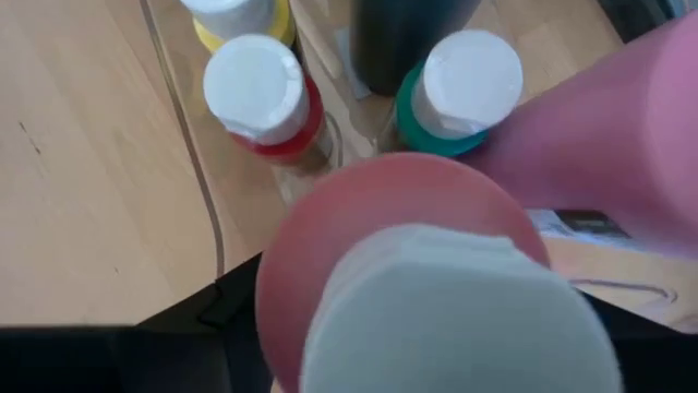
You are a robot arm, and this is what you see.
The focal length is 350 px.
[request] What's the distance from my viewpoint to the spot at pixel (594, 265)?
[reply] 19.4 centimetres
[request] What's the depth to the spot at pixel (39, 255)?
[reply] 19.6 centimetres
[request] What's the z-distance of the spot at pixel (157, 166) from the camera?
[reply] 19.6 centimetres
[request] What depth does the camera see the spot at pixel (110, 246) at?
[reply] 19.6 centimetres
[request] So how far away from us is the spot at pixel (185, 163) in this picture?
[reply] 19.6 centimetres
